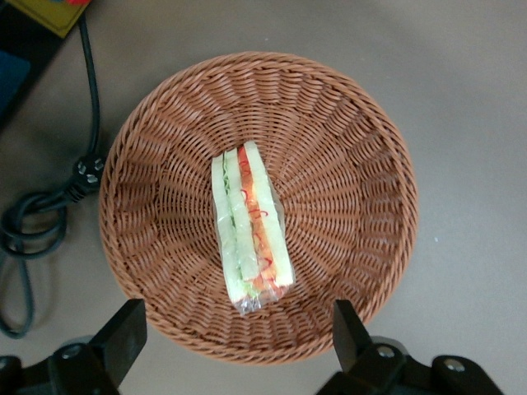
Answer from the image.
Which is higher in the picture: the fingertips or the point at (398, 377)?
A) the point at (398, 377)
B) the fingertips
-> B) the fingertips
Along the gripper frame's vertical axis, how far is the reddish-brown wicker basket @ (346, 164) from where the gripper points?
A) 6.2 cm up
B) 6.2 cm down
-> A) 6.2 cm up
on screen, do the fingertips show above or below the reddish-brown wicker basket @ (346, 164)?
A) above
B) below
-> B) below
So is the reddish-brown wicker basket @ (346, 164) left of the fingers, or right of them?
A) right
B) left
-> A) right
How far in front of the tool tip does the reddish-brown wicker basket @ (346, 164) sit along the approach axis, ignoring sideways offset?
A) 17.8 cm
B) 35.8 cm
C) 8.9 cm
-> A) 17.8 cm
